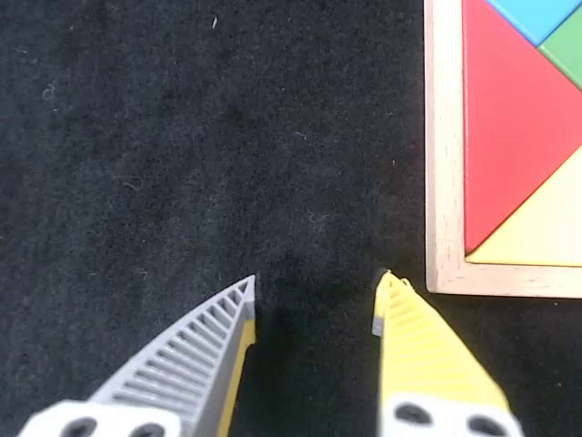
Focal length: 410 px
Operator: What is the true 3D distance from the spot at 182,35 to the spot at 509,116? A rough figure will do.
Robot: 116 mm
Operator: Which is nearer in depth, the spot at 118,386 or the spot at 211,133?
Robot: the spot at 118,386
Operator: How far does the camera sit from the spot at 490,281? A rough figure will do.
Robot: 135 mm
Operator: Estimate, in the real 3D scene, the distance from the spot at 247,317 to the spot at 490,281. A rough figure will do.
Robot: 80 mm
Operator: In this image, which is closer: the spot at 247,317 or the spot at 509,116?
Robot: the spot at 247,317
Operator: What is the distance between the camera and the spot at 547,189? A rough figure will do.
Robot: 137 mm
Operator: Please tell me the depth of the spot at 182,35 as seen from the camera. A rough figure will do.
Robot: 147 mm
Operator: Could you tell me how far apart the spot at 547,189 and the spot at 118,386 really are? A rough figure will do.
Robot: 138 mm
